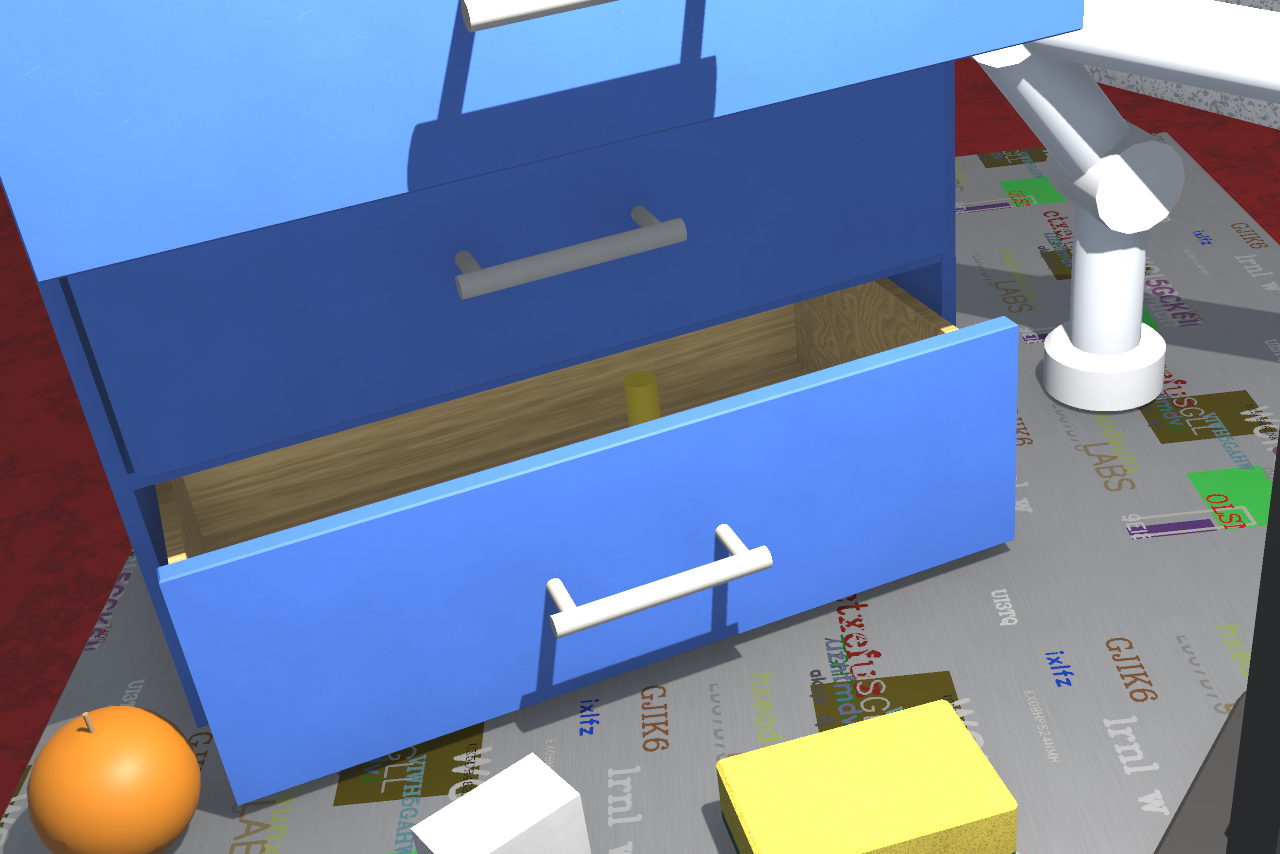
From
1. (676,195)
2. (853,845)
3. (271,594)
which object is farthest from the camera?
(676,195)

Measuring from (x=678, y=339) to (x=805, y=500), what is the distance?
0.799 ft

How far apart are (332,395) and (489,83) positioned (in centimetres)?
20.7

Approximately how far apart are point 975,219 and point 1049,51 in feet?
1.351

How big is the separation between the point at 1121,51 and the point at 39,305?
2.814 metres

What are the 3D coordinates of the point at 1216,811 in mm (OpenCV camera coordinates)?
(240, 160, 603)

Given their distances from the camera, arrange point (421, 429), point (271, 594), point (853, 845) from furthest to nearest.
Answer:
point (421, 429), point (271, 594), point (853, 845)

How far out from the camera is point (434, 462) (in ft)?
2.977

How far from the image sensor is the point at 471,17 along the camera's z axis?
0.470m

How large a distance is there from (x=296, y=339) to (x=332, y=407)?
3.9 cm

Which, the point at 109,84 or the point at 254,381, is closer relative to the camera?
the point at 109,84

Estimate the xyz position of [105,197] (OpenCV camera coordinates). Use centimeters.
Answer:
(-18.0, -7.7, 48.8)

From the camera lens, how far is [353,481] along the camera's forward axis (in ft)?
2.929

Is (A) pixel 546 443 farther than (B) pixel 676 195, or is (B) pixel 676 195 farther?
(A) pixel 546 443

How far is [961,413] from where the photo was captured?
72.5 cm

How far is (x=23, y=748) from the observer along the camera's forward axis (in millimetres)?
1855

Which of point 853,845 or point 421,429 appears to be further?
point 421,429

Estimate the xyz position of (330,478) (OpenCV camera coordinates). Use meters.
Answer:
(-0.189, 0.031, 0.886)

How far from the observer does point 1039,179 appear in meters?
1.222

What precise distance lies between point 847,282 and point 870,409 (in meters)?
0.090

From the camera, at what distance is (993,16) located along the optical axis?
22.88 inches

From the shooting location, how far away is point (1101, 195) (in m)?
0.819

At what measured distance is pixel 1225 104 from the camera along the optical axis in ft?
10.600
